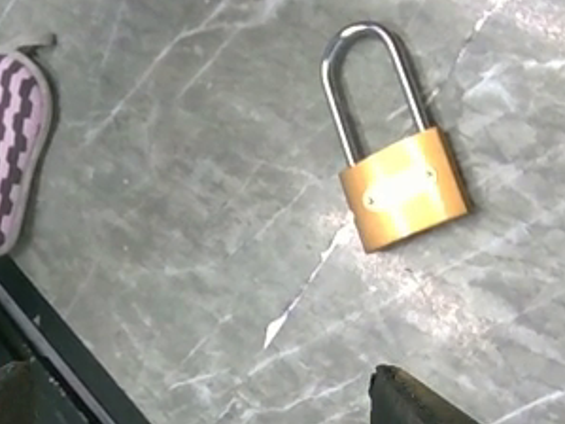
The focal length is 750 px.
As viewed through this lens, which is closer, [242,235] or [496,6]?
[496,6]

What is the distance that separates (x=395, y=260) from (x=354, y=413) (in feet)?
0.286

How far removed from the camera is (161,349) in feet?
1.563

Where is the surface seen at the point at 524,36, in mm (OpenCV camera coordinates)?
(110, -79, 359)

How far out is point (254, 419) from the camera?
17.19 inches

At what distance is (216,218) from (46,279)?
0.165m

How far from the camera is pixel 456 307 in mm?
372

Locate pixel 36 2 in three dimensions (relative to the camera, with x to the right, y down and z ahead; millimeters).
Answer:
(-179, -151, 544)

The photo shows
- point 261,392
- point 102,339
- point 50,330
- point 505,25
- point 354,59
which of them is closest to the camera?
point 505,25

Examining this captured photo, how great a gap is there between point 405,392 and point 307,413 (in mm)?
306

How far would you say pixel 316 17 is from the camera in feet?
1.373

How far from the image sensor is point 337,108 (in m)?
0.403

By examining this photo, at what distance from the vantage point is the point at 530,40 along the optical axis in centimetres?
35.8

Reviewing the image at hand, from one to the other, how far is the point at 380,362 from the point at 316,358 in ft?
0.129

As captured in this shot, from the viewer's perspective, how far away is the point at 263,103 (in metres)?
0.436

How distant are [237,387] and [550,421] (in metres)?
0.181

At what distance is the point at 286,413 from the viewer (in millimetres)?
424

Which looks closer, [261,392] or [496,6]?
[496,6]

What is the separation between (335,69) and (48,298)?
0.902 feet

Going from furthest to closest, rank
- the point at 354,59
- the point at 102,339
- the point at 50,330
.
the point at 50,330 > the point at 102,339 > the point at 354,59

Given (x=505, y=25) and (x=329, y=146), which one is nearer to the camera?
(x=505, y=25)

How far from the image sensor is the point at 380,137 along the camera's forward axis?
1.300 feet

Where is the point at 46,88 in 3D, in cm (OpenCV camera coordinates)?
(-16.7, -8.7, 52.4)
